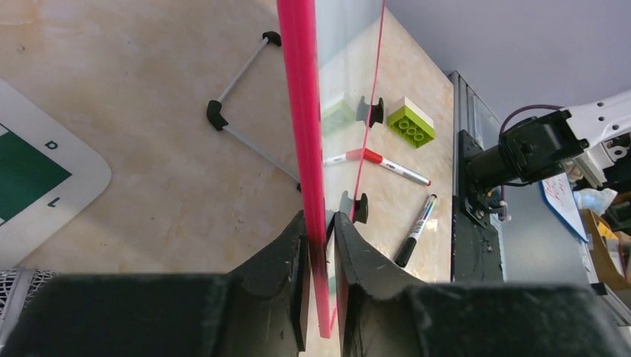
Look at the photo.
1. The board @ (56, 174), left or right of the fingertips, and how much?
15.1 cm left, approximately.
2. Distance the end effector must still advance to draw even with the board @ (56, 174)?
Roughly 3.7 cm.
